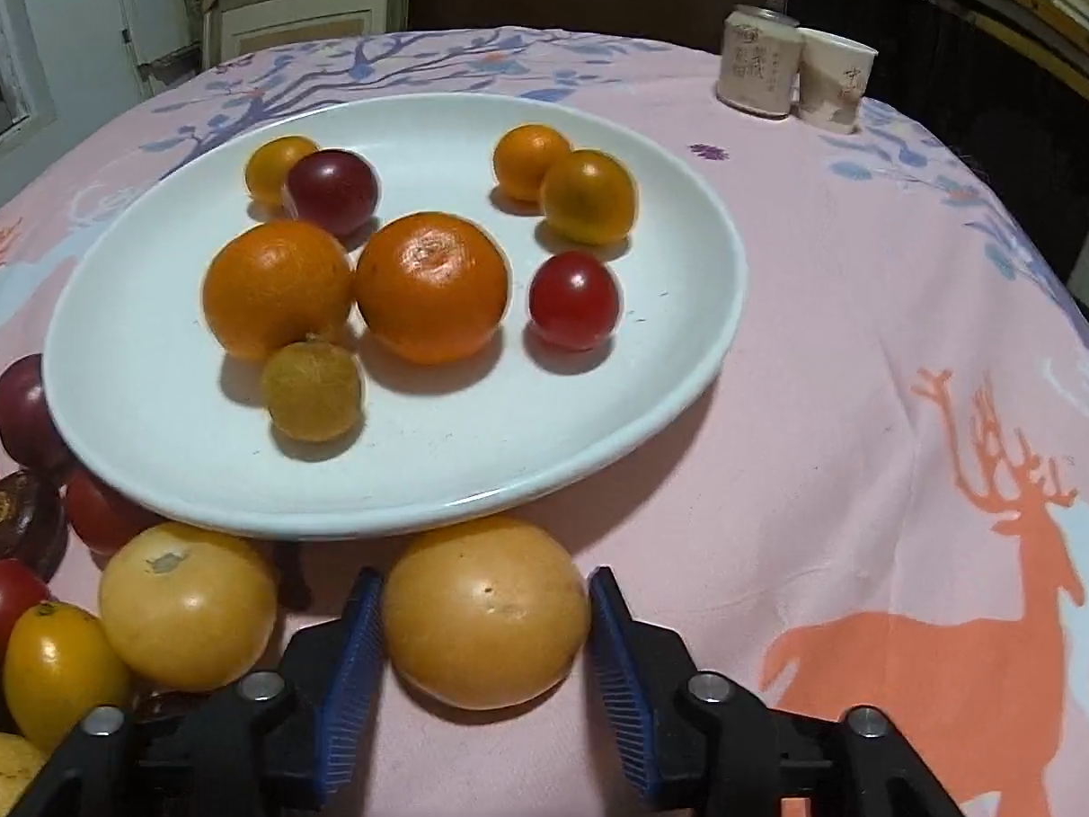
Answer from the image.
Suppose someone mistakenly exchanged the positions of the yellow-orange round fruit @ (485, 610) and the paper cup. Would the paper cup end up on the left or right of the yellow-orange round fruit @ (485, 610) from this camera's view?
Left.
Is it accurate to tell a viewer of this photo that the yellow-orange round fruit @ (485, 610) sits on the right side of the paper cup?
No.
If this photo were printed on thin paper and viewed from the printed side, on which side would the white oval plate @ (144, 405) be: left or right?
Left.
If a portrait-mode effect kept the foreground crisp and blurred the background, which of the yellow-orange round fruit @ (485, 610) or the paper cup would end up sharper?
The yellow-orange round fruit.
